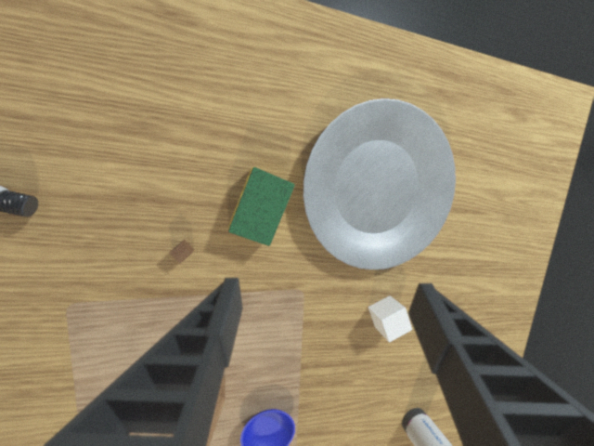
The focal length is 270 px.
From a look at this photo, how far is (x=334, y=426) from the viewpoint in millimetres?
492

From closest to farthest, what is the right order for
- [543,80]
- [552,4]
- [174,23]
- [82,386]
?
[174,23] < [82,386] < [543,80] < [552,4]

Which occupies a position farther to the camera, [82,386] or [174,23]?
[82,386]

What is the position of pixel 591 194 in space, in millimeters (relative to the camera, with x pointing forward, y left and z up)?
(1445, -1597, 153)

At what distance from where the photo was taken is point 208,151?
0.36 meters

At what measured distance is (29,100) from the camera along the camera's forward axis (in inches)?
11.98

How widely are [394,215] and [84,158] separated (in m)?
0.44

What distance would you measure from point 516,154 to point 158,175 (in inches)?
23.43

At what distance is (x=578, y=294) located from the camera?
1564mm

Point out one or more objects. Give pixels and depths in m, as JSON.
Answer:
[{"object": "block", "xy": [182, 251], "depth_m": 0.353}, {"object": "bowl", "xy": [268, 429], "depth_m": 0.454}, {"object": "sponge", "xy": [261, 206], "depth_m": 0.353}, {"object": "plate", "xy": [380, 184], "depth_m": 0.422}]

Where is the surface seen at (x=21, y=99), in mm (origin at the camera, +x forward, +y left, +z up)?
(303, 312, 140)

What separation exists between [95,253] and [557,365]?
2.41m

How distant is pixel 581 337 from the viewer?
5.387 feet

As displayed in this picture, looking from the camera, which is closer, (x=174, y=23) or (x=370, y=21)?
(x=174, y=23)

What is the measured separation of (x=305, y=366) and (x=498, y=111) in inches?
21.50

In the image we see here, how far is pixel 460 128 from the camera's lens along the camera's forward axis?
444 mm

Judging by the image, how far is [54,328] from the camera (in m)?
0.35

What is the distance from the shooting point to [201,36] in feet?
1.09
